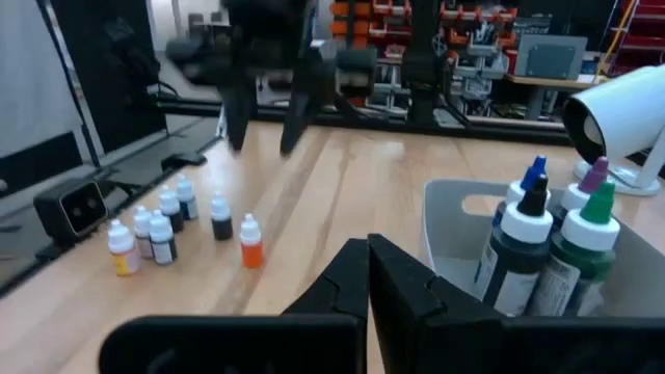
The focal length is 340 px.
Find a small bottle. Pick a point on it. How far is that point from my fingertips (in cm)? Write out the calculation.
Where the fingertips would meet: pixel (367, 246), depth ≈ 10.9 cm
Small bottle: pixel (121, 239), depth ≈ 27.3 cm
Ahead = object depth - fingertip depth = 27.3 - 10.9 = 16.4 cm
Right of the fingertips ≈ -18.4 cm
Down from the fingertips ≈ 2.2 cm
Distance = √(ahead² + right² + down²) = √(16.4² + (-18.4)² + 2.2²) = 24.7 cm
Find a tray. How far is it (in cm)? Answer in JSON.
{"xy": [455, 230], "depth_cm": 30.7}
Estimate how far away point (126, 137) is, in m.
2.65
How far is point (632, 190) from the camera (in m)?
0.46
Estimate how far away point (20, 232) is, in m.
1.75
